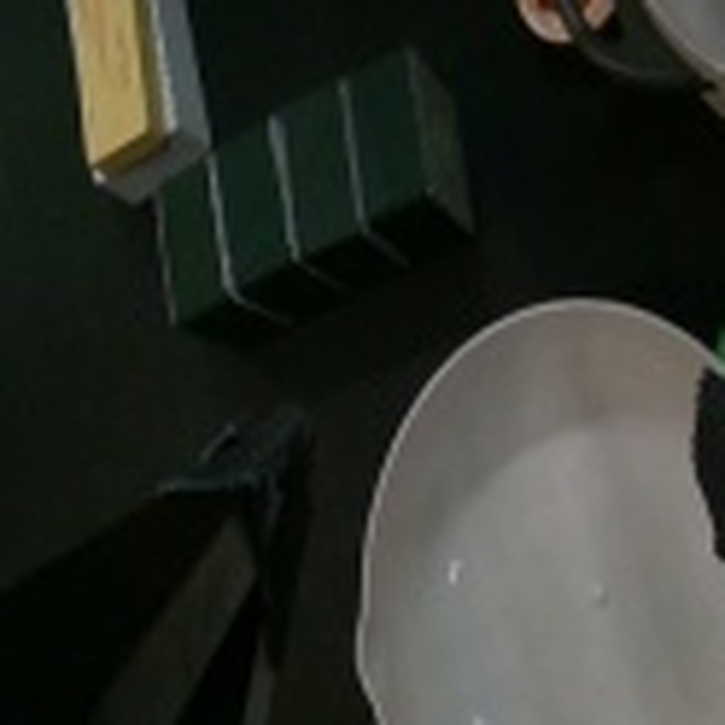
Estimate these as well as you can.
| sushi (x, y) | Not in view. |
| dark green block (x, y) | (324,195) |
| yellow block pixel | (125,43) |
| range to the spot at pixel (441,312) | 28.9 centimetres. |
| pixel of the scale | Not in view. |
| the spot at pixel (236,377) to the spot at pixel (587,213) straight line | 12.6 centimetres. |
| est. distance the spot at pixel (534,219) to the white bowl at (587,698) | 10.7 centimetres. |
